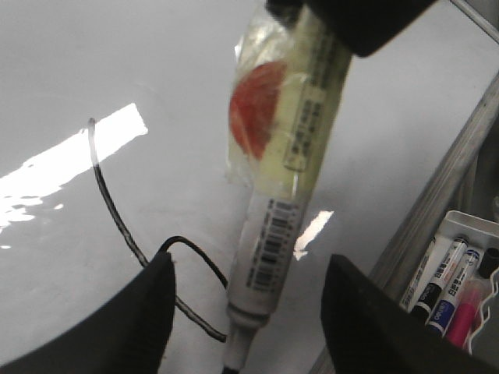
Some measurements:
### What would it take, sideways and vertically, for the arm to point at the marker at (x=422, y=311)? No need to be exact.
Right by 17 cm, down by 19 cm

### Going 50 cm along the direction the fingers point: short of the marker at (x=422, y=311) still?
No

